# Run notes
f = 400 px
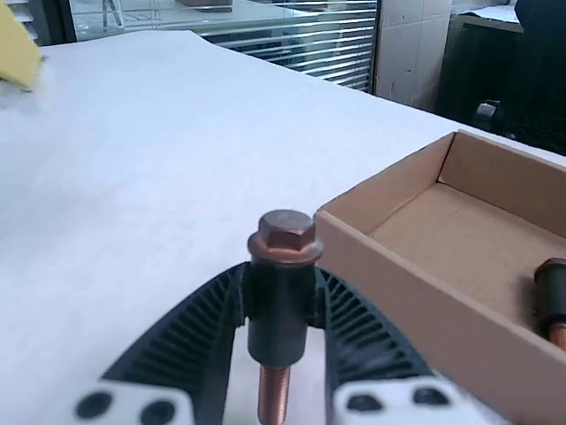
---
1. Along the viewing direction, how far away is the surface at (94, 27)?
Its depth is about 66.6 centimeters.
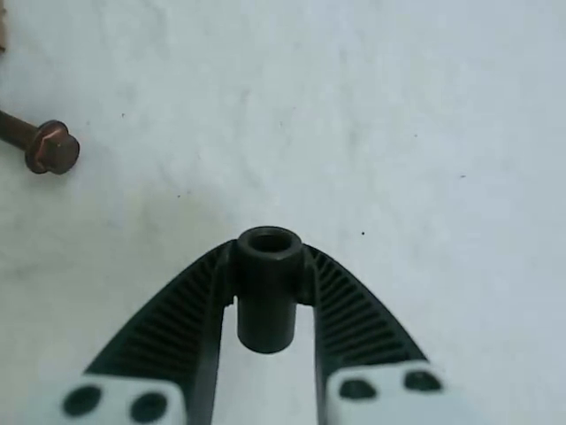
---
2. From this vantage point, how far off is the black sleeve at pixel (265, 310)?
About 12.2 centimeters.
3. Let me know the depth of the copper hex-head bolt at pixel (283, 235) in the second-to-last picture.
I'd estimate 10.9 centimeters.
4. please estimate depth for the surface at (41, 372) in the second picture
It's about 15.5 centimeters away.
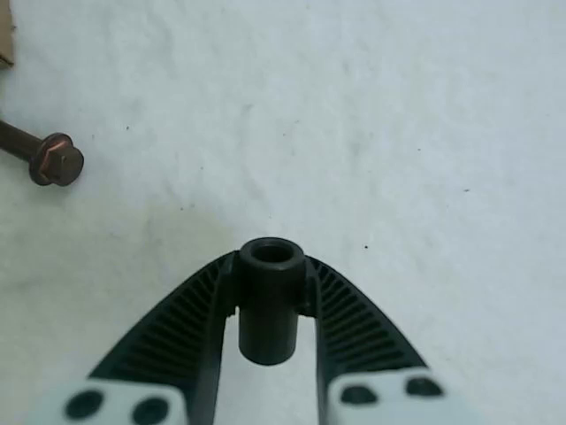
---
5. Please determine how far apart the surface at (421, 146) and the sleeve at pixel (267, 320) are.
That's roughly 10.1 centimeters.
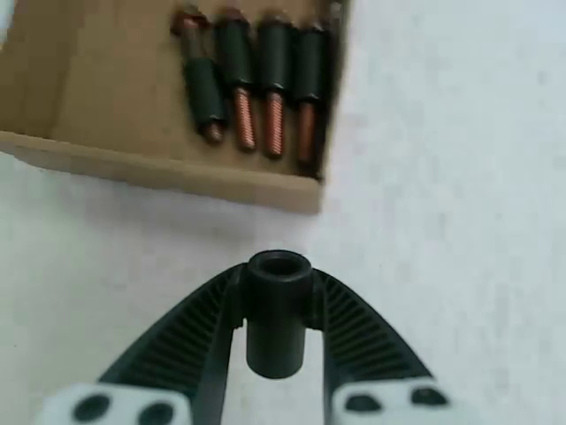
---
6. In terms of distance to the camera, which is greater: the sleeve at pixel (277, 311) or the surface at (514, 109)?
I think the surface at (514, 109).
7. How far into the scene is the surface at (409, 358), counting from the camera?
About 8.8 centimeters from the camera.
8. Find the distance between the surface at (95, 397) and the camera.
Roughly 7.5 centimeters.
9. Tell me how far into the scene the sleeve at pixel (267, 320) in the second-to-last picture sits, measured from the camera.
It's roughly 12.0 centimeters from the lens.
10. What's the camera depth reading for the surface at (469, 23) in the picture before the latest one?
Depth: 17.6 centimeters.
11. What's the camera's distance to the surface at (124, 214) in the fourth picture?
The camera is 19.7 centimeters from the surface at (124, 214) in the fourth picture.
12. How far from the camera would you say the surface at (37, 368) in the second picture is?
Depth: 15.5 centimeters.
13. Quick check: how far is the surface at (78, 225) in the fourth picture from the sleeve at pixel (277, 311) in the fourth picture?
13.1 centimeters
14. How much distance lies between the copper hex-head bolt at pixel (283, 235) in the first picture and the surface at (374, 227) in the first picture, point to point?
Straight line: 14.4 centimeters.
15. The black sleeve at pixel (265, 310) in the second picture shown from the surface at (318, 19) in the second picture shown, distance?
I'd say 12.5 centimeters.
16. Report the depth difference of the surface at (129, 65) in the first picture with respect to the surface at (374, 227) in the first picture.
About 25.4 centimeters further away.
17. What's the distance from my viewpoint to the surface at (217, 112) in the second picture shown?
Maybe 17.0 centimeters.
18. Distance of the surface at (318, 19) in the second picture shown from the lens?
It's roughly 17.2 centimeters from the lens.
